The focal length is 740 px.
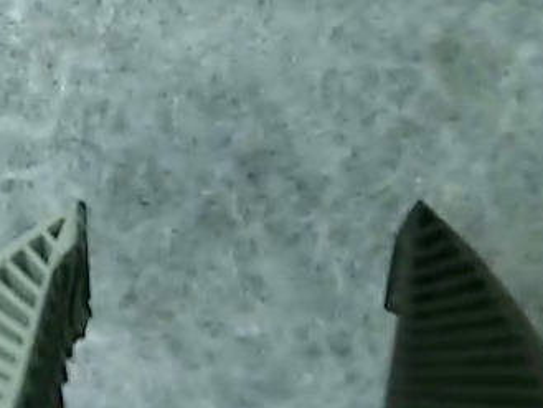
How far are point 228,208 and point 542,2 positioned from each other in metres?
0.072

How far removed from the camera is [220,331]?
0.149 metres

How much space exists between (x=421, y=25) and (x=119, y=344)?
8.4 centimetres

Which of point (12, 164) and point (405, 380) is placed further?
point (12, 164)

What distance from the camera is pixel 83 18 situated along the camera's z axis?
0.436ft

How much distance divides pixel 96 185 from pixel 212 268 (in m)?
0.028

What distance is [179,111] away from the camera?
139 millimetres

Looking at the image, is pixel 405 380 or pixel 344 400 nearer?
pixel 405 380

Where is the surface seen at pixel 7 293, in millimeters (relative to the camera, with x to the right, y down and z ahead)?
(-35, 12, 98)

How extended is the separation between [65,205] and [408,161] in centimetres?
6.7

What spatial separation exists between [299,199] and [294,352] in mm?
31

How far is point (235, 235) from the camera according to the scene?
0.146m

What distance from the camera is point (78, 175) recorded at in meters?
0.138

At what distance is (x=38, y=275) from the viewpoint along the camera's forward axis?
105 mm

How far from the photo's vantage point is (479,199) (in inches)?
6.01

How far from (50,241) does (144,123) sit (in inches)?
1.47

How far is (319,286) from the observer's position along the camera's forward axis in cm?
15.0

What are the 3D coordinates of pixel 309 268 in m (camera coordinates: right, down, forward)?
(0.007, 0.012, 0.149)

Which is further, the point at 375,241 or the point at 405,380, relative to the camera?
the point at 375,241

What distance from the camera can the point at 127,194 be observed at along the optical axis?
0.461 ft

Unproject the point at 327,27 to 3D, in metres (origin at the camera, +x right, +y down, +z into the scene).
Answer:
(0.011, -0.033, 0.141)
